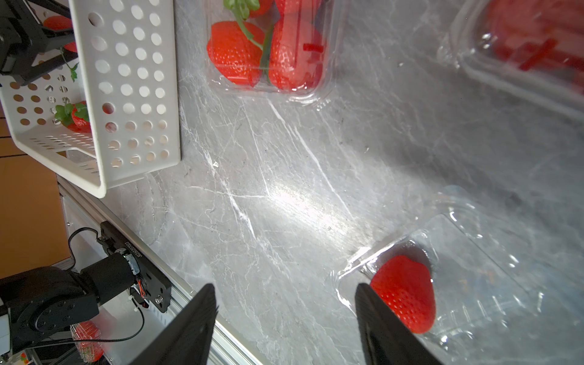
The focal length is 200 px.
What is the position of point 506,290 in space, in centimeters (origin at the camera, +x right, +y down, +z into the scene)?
(13.8, 6.5, 12.8)

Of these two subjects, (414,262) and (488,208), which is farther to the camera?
(414,262)

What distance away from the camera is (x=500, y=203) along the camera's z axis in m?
0.120

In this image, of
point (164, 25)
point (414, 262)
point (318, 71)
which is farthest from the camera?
point (164, 25)

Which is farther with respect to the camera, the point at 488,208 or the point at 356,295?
the point at 488,208

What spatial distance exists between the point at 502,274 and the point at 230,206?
22.2 centimetres

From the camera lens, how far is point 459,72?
0.378 ft

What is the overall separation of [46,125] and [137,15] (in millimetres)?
269

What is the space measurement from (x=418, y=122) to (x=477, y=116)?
28 millimetres

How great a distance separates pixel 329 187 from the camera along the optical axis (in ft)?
0.547

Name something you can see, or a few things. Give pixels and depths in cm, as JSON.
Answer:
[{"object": "filled container", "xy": [269, 53], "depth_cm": 12.7}, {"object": "single berry", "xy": [404, 293], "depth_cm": 12.7}, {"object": "open container", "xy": [473, 284], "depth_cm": 13.5}]

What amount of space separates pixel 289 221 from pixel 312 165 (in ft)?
0.185

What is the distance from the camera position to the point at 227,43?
0.138 meters

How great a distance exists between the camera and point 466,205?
12.7cm

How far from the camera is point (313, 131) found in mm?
163

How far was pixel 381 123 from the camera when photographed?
0.139 metres

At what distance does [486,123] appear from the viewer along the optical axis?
0.115m

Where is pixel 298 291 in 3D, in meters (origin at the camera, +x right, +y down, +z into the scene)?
(0.012, 0.107, 0.208)
